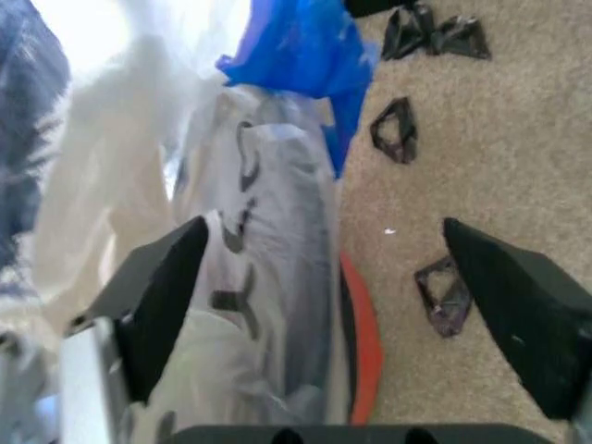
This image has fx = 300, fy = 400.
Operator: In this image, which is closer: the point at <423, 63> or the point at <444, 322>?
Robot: the point at <444, 322>
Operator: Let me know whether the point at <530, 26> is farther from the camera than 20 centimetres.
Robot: yes
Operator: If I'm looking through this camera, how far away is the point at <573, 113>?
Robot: approx. 30.4 centimetres
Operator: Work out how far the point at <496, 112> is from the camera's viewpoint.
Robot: approx. 33.5 centimetres
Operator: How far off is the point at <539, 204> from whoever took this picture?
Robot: approx. 29.9 centimetres
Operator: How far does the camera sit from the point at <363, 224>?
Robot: approx. 36.8 centimetres
